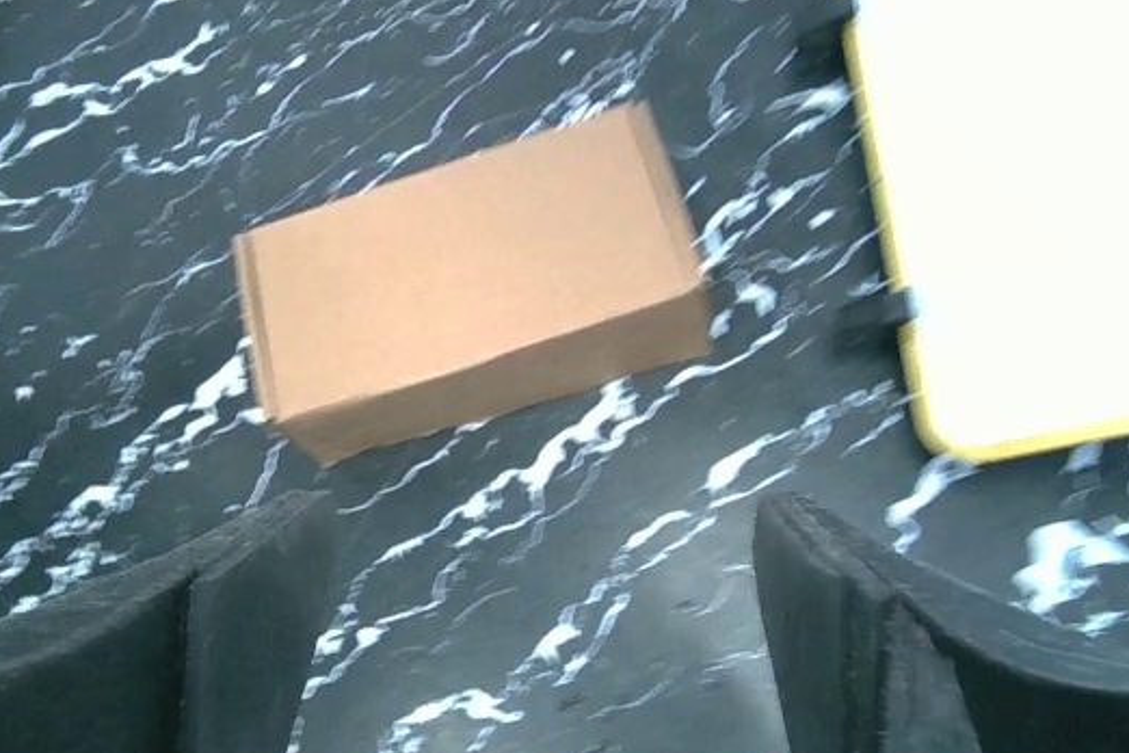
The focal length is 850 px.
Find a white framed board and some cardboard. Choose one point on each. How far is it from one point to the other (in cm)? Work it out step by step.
White framed board: pixel (1063, 48), depth ≈ 31.6 cm
Cardboard: pixel (513, 275), depth ≈ 33.8 cm
Gap in the image plane ≈ 22.3 cm
Depth gap = 33.8 − 31.6 = 2.2 cm
Straight-line distance = √(gap in the image plane² + depth gap²) = √(22.3² + 2.2²) = 22.4 cm
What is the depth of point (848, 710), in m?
0.108
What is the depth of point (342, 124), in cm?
43.5
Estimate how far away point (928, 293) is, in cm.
33.2
